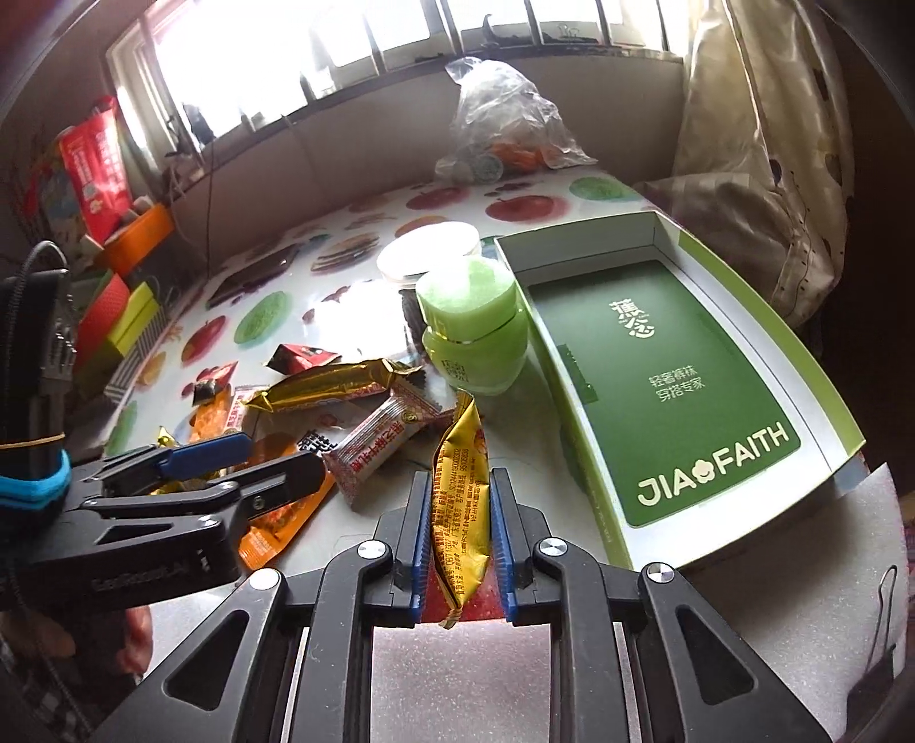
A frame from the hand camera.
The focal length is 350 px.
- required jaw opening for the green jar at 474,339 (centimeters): 5.6
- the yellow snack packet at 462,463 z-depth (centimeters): 11.6
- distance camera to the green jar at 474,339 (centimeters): 17.3
